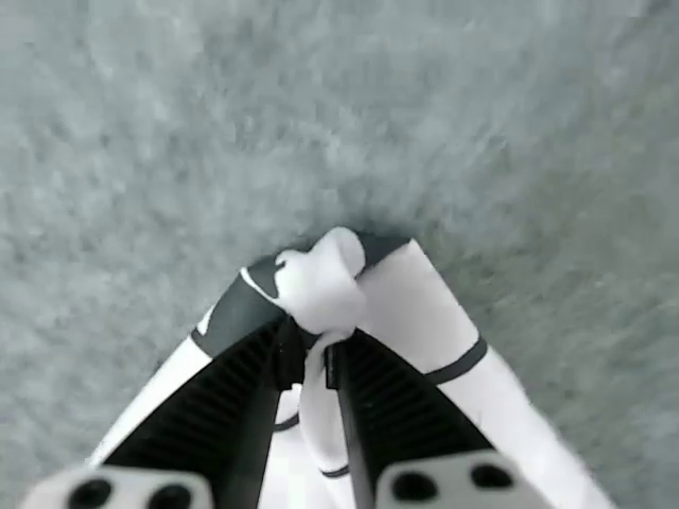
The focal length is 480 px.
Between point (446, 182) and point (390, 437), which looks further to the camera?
point (446, 182)

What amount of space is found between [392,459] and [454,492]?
1.3 centimetres

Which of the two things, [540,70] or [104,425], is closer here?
[540,70]

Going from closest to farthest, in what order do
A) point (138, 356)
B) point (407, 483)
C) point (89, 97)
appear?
1. point (407, 483)
2. point (89, 97)
3. point (138, 356)

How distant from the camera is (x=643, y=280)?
13.6cm

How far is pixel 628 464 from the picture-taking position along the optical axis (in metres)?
0.163

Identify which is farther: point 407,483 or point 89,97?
point 89,97

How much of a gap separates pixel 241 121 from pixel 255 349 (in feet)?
0.178

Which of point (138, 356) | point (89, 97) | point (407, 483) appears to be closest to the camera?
point (407, 483)

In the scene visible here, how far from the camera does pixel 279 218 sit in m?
0.126

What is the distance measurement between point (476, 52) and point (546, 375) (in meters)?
0.097

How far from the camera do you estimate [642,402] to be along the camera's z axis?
0.500 feet

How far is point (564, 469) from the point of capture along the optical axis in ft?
0.462

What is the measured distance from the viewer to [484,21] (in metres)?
0.109

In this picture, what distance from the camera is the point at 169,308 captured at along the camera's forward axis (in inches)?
5.32

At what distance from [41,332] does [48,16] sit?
83mm

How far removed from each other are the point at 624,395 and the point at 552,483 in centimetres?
3.7

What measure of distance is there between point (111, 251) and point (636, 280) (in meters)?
0.143

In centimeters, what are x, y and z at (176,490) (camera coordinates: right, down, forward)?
(-2.2, 3.6, 7.2)

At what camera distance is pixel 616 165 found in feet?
0.403

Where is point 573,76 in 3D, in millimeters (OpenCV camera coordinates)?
(58, -41, 114)

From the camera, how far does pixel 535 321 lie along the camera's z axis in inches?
5.55

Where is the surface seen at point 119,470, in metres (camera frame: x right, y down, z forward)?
(-0.032, 0.034, 0.075)
